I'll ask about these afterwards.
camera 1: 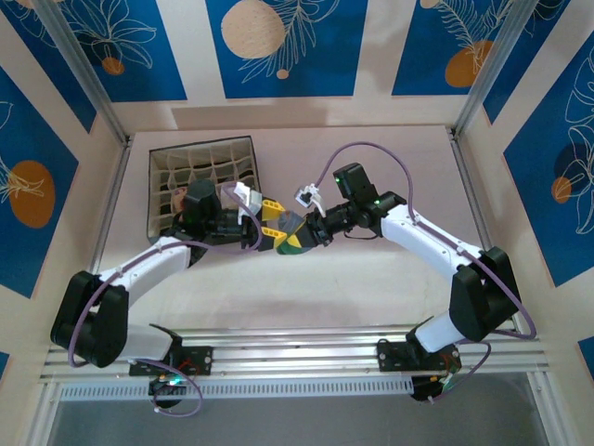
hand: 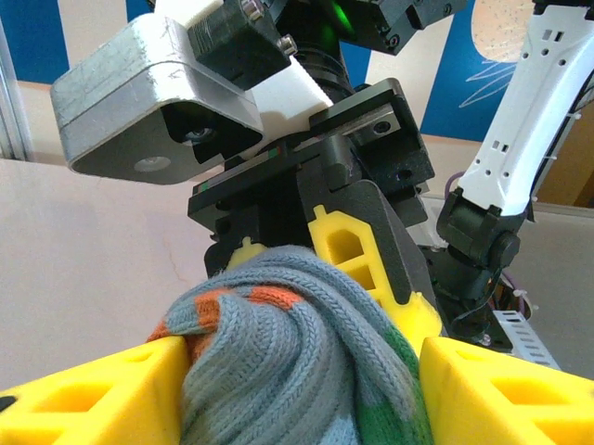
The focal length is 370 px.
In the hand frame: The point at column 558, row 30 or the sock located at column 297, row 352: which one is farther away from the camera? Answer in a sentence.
Of the pair the point at column 558, row 30 and the sock located at column 297, row 352, the one farther out is the point at column 558, row 30.

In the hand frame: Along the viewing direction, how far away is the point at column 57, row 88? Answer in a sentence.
The point at column 57, row 88 appears at a camera distance of 90mm.

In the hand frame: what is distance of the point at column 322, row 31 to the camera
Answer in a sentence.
From the look of it, the point at column 322, row 31 is 191mm from the camera.

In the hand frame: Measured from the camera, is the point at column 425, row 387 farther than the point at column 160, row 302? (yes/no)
no

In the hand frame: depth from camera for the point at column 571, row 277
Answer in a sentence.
From the lens, the point at column 571, row 277 is about 571mm away.

